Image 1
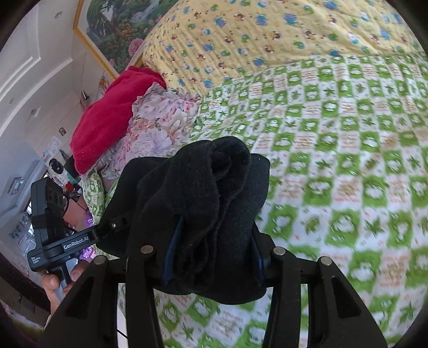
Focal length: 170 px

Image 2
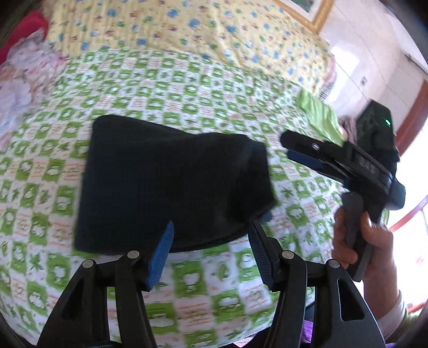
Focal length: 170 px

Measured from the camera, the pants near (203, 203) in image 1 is 4 inches away.
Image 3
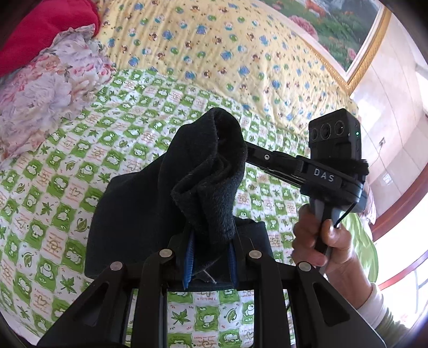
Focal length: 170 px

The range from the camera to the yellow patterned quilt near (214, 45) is 15 inches.
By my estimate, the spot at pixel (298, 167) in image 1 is 9 inches from the camera.
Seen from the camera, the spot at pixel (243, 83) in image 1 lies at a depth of 18 inches.
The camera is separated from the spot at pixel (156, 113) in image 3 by 16 inches.
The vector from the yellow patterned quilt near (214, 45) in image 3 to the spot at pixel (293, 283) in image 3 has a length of 22 inches.
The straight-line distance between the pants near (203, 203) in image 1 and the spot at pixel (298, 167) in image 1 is 7 inches.
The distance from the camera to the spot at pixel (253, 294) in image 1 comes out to 4 inches.
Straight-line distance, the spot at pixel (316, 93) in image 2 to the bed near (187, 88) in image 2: 28 inches.
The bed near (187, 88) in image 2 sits 16 inches from the camera.
